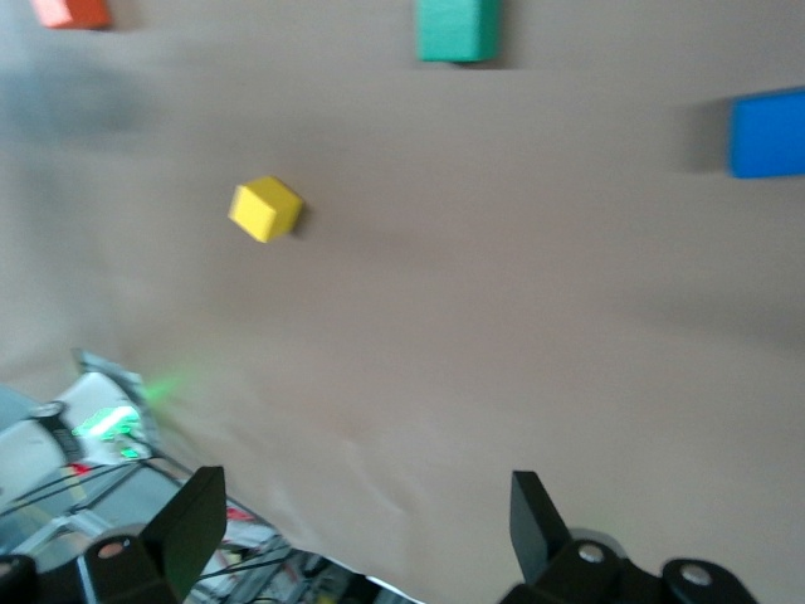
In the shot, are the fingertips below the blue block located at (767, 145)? Yes.
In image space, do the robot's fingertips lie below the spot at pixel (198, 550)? No.
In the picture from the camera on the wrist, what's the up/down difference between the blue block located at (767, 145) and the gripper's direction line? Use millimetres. Offset is 143 mm up.
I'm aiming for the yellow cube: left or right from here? I'd say left.
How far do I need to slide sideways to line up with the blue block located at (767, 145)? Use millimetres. Roughly 243 mm right.
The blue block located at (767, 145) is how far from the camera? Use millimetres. It's roughly 307 mm from the lens.
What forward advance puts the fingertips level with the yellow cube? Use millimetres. Still 385 mm.
